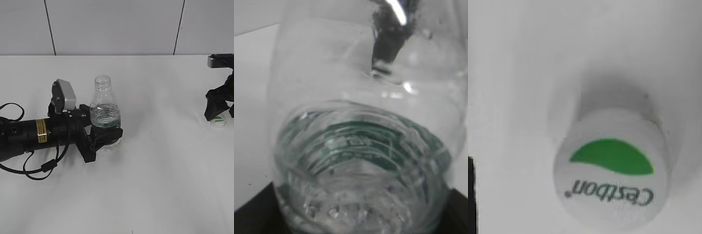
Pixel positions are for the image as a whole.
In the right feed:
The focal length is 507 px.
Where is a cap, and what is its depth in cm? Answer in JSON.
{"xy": [613, 170], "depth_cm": 12.7}
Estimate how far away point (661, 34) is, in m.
0.125
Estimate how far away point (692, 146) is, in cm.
13.3
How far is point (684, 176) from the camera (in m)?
0.136
